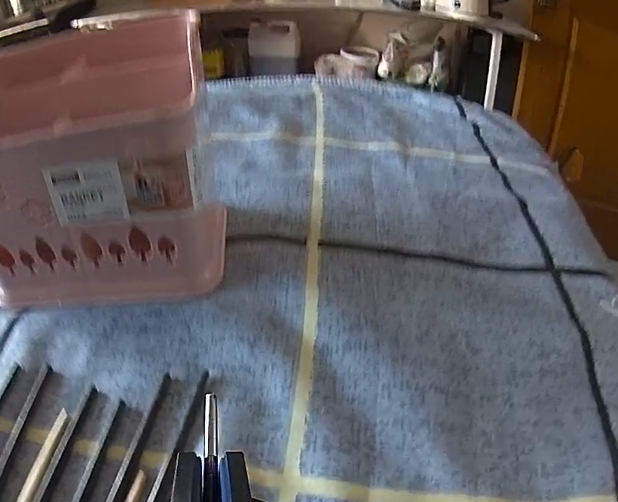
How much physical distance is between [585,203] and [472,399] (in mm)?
1537

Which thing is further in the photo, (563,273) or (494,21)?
(494,21)

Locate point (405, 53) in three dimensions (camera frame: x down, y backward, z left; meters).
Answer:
(-0.651, -1.406, -0.337)

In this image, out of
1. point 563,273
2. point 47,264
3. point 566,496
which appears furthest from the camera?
point 563,273

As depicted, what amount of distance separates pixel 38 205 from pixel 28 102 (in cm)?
6.2

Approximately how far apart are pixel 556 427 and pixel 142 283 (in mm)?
234

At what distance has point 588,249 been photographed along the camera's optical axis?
307mm

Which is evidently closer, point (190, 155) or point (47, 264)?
point (190, 155)

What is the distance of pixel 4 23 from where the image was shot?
1079 millimetres

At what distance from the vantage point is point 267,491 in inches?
6.47

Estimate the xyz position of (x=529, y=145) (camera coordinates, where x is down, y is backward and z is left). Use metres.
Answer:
(-0.123, -0.455, -0.241)

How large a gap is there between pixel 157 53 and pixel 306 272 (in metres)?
0.158

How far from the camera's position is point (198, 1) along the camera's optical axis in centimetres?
118.6

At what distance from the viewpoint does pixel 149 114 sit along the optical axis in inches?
7.50

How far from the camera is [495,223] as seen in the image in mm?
322

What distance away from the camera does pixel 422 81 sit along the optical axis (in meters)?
1.440

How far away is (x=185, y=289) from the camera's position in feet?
0.826
